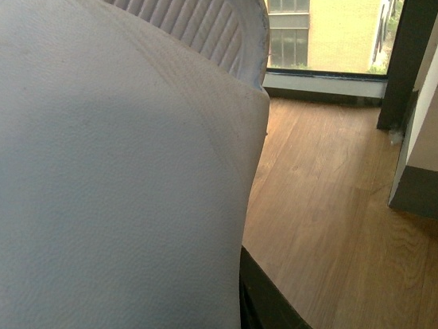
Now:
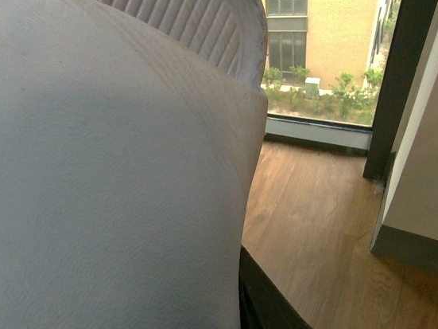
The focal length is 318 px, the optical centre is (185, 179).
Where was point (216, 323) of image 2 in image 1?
on the gripper
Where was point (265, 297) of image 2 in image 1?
on the gripper
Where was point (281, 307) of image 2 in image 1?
on the gripper
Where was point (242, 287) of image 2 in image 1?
on the gripper
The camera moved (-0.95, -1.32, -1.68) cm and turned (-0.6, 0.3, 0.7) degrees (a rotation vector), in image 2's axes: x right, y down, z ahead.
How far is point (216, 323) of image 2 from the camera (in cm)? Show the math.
In image 1: it moves with the camera, so can't triangulate
Depth ≈ 6.5 cm
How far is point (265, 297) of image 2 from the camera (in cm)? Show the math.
In image 1: it moves with the camera, so can't triangulate
Depth ≈ 7.1 cm
